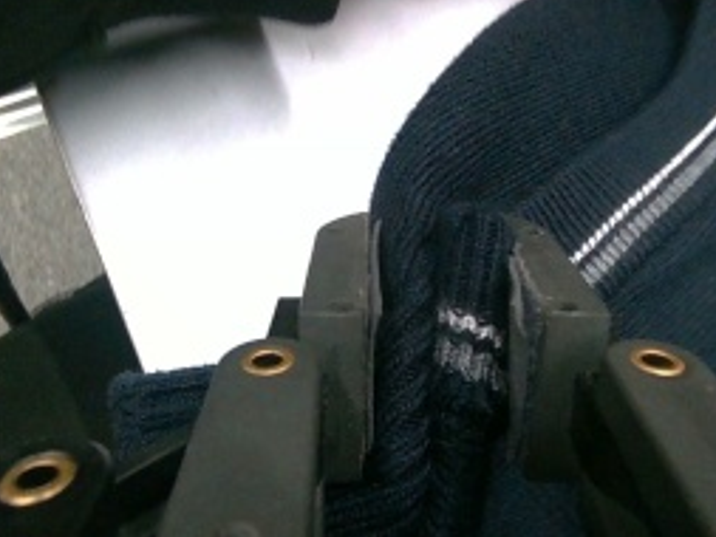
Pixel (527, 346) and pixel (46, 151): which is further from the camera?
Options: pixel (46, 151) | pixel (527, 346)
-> pixel (46, 151)
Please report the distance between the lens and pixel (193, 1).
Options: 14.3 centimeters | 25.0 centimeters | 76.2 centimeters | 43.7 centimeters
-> 14.3 centimeters
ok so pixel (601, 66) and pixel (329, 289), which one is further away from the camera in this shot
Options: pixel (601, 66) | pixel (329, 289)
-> pixel (601, 66)
